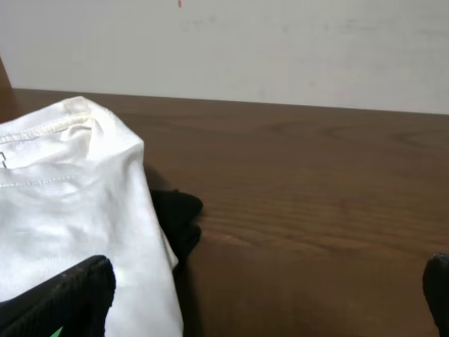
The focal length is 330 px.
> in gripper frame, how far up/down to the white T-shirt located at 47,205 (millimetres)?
down by 58mm
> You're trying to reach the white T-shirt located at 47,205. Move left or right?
left
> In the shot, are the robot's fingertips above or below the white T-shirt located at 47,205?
below
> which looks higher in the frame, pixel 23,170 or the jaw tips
pixel 23,170
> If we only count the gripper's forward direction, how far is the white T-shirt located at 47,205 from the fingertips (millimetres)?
around 116mm
